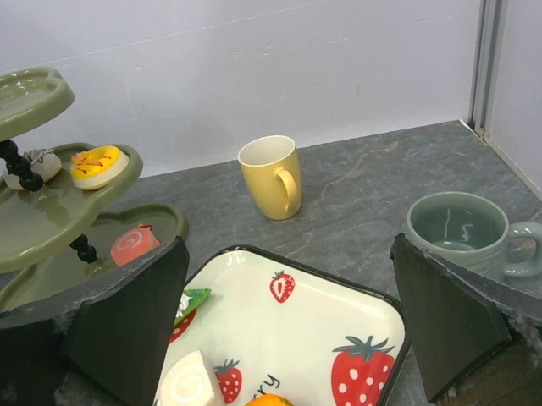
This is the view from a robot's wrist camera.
What's the as-the-crow-flies distance from the pink roll at pixel 135,244 to the surface at 413,370? I need it in centimetres. A rough figure will do.
~37 cm.

How far is the yellow tart at pixel 96,165 from me, looking through this camera? I need it in centimetres. A rough figure will do.
~44 cm.

Estimate how far from the lens the surface at 152,26 is. I need it in centimetres. A rough figure will do.
~60 cm.

Guess how far the pink roll at pixel 135,244 is from the lens. I need it in centimetres. A rough figure will do.
~50 cm.

distance from camera to the surface at 120,320? I need it in centimetres. A rough figure will do.
~9 cm.

Which of these is closer to the viewer: the surface at 309,68 or the surface at 413,370?
The surface at 413,370.

Quick one: depth of the surface at 88,356? I need it in centimetres. A rough figure will do.
~8 cm.

how far apart the surface at 227,282 and the yellow tart at pixel 96,165
I need it in centimetres. A rough figure will do.
~21 cm.

